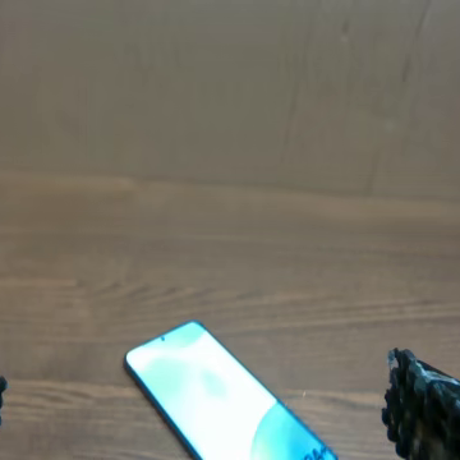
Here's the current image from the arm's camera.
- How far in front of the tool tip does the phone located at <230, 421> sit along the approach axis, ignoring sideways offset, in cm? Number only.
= 12.7
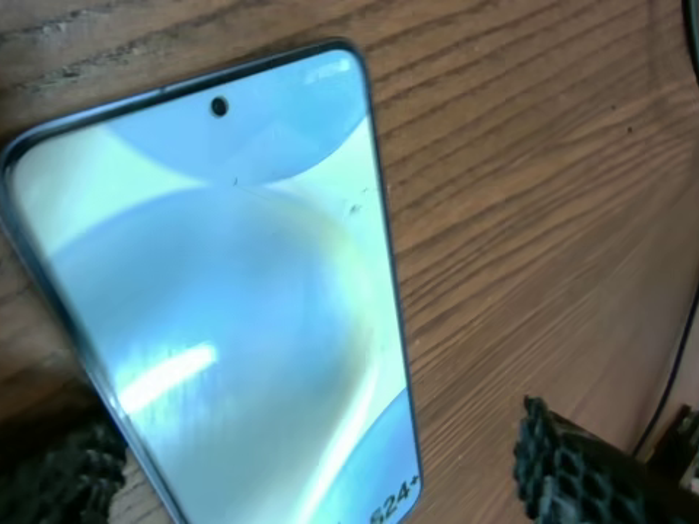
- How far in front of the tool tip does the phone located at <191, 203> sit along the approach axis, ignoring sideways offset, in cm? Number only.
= 1.5
